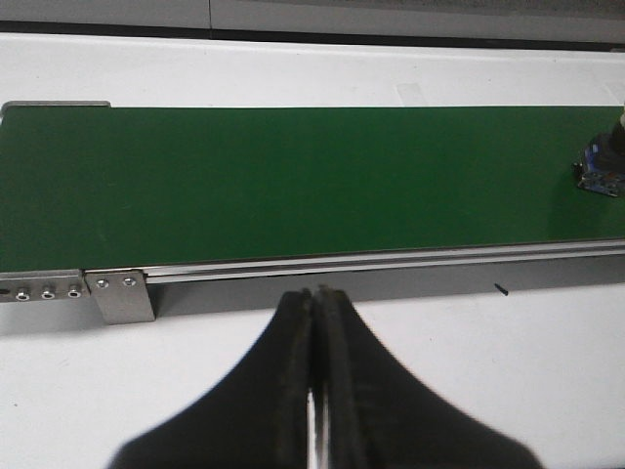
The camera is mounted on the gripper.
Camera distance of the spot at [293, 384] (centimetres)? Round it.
Roughly 8 centimetres
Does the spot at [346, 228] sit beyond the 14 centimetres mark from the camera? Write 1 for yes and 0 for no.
1
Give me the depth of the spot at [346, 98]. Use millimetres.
Roughly 534 millimetres
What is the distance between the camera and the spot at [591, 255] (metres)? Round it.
Roughly 0.38 metres
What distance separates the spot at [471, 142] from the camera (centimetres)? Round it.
Roughly 41 centimetres
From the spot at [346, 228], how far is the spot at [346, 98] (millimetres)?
Roughly 241 millimetres
